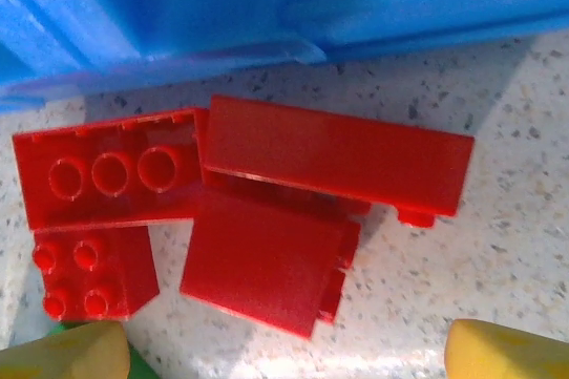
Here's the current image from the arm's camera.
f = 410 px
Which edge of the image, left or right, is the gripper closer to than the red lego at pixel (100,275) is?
Right.

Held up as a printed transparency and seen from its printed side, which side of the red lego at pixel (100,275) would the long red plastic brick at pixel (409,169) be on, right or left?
Right.

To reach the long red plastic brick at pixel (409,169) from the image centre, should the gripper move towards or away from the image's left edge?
Away from.

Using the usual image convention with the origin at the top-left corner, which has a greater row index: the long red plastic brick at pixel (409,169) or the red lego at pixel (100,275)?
The red lego.

